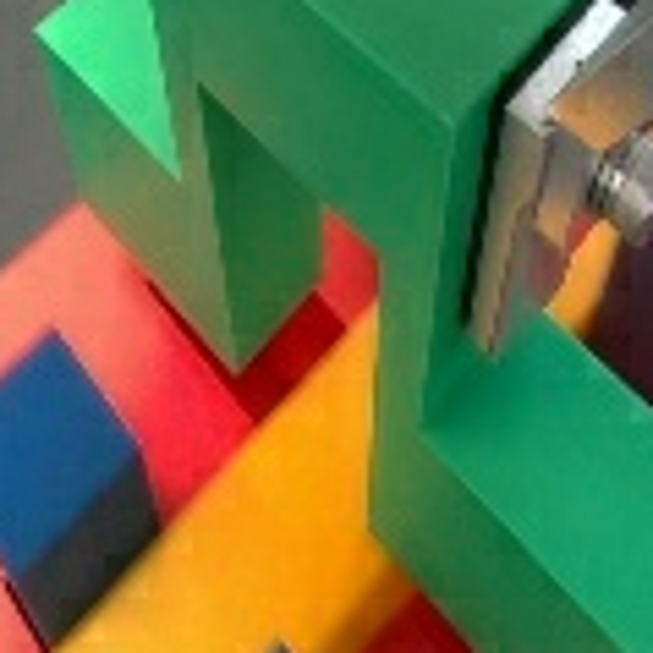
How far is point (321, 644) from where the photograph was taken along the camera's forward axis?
174 millimetres

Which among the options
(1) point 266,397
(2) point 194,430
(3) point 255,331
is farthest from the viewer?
(1) point 266,397

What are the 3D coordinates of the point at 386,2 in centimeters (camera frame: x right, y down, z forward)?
(0.8, -3.2, 11.2)

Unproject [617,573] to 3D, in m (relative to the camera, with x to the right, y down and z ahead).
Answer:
(0.046, 0.030, 0.137)

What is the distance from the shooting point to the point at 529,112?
10.6 centimetres

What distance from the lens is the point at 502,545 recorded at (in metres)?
0.144

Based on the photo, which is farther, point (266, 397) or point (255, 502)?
point (266, 397)

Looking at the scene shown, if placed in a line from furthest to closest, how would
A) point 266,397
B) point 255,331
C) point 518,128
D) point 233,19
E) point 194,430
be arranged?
point 266,397 → point 194,430 → point 255,331 → point 233,19 → point 518,128

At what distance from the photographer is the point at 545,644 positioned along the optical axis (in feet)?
0.491

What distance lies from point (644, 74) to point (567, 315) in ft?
0.367

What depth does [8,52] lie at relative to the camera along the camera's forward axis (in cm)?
36.5

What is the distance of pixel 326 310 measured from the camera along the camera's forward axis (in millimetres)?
246

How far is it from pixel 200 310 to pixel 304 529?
4.6 centimetres

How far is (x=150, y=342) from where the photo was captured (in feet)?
0.784

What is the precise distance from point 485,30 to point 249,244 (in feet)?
0.270

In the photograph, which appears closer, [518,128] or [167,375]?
[518,128]

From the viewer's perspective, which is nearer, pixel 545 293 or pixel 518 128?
pixel 518 128

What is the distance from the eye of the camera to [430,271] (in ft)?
0.395

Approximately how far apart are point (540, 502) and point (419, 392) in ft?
0.082

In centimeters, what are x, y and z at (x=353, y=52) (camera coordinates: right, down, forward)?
(0.3, -2.6, 11.0)

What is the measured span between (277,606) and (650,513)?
0.076 metres

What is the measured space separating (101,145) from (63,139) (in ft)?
0.517

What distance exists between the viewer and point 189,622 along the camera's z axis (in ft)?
0.575
